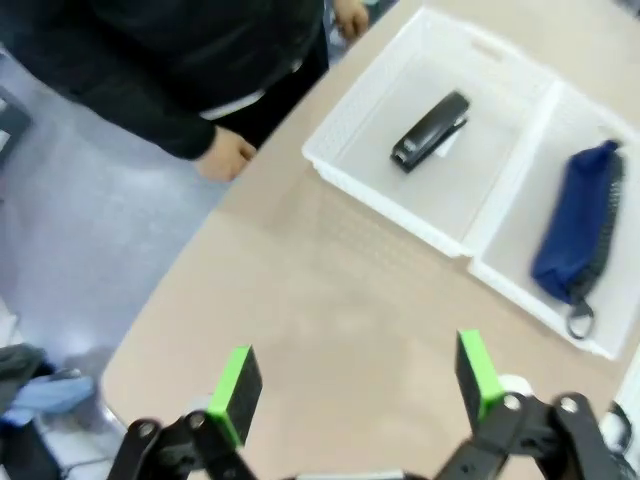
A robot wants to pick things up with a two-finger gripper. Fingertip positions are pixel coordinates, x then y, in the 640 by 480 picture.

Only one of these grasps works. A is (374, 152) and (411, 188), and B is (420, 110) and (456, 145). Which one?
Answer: B

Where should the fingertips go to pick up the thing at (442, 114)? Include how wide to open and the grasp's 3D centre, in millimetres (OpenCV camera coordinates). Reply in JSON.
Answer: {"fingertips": [[412, 117], [450, 151]], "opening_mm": 67, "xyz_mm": [140, -141, 430]}

